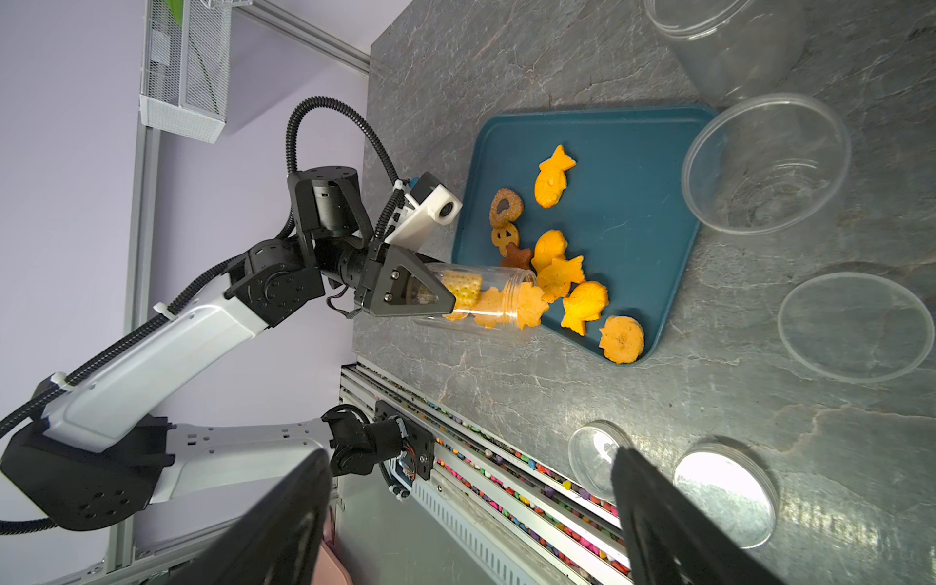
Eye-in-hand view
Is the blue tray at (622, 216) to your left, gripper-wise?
No.
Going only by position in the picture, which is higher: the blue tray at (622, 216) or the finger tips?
The blue tray at (622, 216).
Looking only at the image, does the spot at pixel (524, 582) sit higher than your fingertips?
No.
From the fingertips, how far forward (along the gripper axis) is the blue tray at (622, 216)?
25.8 cm.
